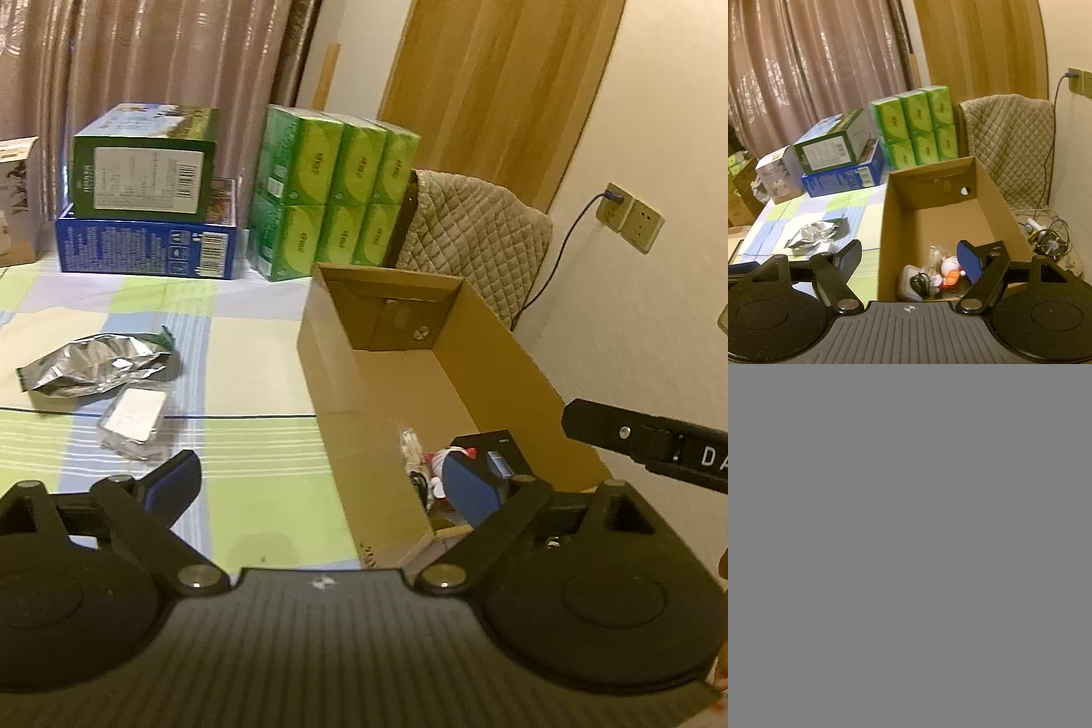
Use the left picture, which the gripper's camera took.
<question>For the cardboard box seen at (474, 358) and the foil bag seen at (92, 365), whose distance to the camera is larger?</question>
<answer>The cardboard box</answer>
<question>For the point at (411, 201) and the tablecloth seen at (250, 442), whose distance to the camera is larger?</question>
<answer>The point at (411, 201)</answer>
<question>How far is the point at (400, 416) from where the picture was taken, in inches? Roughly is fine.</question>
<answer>20in</answer>
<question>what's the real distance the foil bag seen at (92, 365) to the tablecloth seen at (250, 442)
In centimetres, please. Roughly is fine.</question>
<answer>19cm</answer>
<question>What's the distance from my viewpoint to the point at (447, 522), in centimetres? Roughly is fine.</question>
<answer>37cm</answer>
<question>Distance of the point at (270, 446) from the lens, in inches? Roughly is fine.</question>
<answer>16in</answer>
